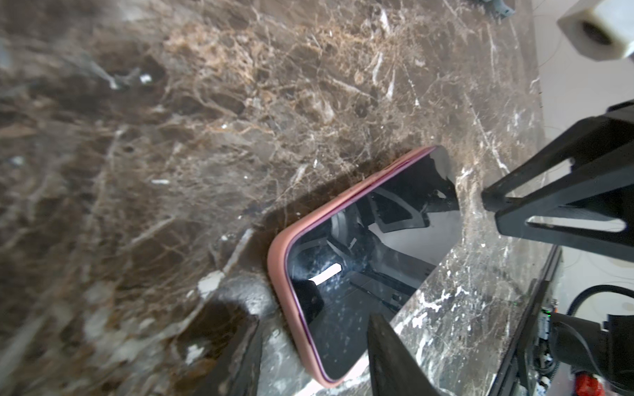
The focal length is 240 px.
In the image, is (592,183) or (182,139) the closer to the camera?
(182,139)

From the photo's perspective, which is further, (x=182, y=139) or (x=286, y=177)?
(x=286, y=177)

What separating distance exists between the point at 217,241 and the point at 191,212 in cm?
1.4

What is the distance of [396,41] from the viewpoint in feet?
0.56

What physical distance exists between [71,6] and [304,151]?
0.287 ft

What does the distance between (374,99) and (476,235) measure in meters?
0.19

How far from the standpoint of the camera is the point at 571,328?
1.083 ft

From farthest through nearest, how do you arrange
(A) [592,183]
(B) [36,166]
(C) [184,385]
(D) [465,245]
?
(D) [465,245]
(A) [592,183]
(C) [184,385]
(B) [36,166]

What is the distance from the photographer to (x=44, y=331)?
0.06 meters

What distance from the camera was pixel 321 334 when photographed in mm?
102

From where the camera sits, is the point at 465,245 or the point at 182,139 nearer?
the point at 182,139

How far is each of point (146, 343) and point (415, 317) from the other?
16.4cm

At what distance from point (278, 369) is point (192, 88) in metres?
0.11

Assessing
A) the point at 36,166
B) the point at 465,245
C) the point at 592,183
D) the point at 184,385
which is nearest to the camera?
the point at 36,166

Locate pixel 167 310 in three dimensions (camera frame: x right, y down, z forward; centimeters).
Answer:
(-5.1, 3.6, 8.0)

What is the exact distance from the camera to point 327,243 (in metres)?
0.10

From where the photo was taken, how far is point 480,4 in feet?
0.92

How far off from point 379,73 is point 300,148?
0.275 feet

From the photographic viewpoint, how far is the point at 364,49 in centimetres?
14.8

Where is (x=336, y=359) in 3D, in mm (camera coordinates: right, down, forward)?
(9, 67, 107)

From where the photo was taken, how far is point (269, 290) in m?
0.10

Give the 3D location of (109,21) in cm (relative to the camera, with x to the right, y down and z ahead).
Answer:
(-6.5, -5.2, 7.3)

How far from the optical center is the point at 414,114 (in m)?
0.18
